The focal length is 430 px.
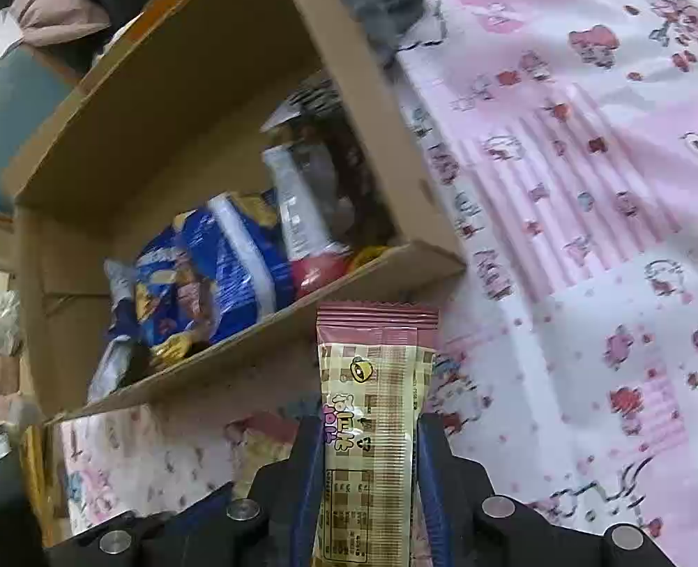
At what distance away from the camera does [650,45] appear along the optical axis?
165 millimetres

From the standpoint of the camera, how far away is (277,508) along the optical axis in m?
0.08

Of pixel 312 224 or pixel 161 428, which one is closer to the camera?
pixel 312 224

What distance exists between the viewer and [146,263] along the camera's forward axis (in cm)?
28.8

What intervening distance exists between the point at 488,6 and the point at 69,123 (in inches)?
11.34

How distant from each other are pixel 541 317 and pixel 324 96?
6.89 inches

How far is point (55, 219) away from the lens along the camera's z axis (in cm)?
30.3

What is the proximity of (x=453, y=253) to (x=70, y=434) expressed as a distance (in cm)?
44.3

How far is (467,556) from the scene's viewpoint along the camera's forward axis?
6.3 cm

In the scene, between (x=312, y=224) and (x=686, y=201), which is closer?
(x=686, y=201)

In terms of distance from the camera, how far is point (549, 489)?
0.507ft

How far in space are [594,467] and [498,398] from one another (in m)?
0.06

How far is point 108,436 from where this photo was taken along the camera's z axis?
327mm

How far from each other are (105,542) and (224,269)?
173 mm

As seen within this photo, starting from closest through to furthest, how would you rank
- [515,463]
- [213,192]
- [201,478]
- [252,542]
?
[252,542], [515,463], [201,478], [213,192]

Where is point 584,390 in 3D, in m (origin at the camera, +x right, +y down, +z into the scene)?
(0.101, 0.045, 0.161)

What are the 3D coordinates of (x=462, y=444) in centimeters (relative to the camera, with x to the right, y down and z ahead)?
(5.2, 7.4, 18.3)

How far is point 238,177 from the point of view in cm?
28.7

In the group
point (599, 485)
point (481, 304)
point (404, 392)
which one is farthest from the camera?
point (481, 304)

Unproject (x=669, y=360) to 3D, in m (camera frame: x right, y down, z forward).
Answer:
(0.135, 0.030, 0.143)

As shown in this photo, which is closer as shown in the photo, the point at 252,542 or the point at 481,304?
the point at 252,542

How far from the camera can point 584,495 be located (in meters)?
0.14

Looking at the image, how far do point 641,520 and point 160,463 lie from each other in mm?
317
